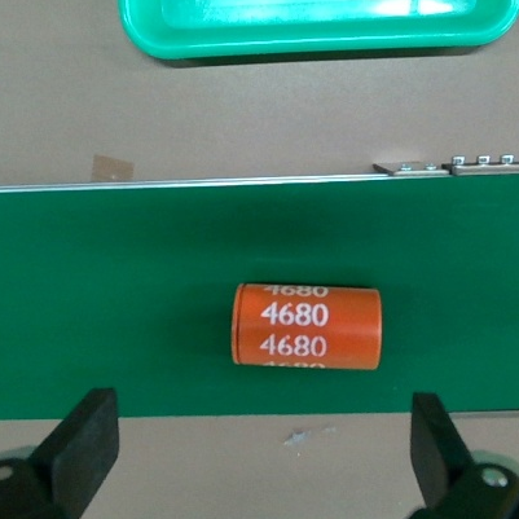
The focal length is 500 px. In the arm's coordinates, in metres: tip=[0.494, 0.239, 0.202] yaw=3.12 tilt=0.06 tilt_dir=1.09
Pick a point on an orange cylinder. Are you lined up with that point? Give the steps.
Orange cylinder: at (308, 326)
Where the gripper would land: (285, 301)
Error right in the picture: about 0.012 m
Error up in the picture: about -0.013 m
Picture right, in the arm's axes = (cos(yaw), sin(yaw)) = (cos(3.12), sin(3.12)) = (-1.000, 0.022)
Picture up, in the arm's axes = (-sin(yaw), cos(yaw)) = (-0.022, -1.000)
Move = error right * picture right + error up * picture up = 0.012 * (-1.000, 0.022) + (-0.013) * (-0.022, -1.000) = (-0.012, 0.013) m
New position = tip + move = (0.494, 0.239) + (-0.012, 0.013) = (0.482, 0.252) m
Length of the move = sqrt((-0.012)^2 + 0.013^2) = 0.018 m
Lined up (within 0.02 m)? 0.018 < 0.02, so yes
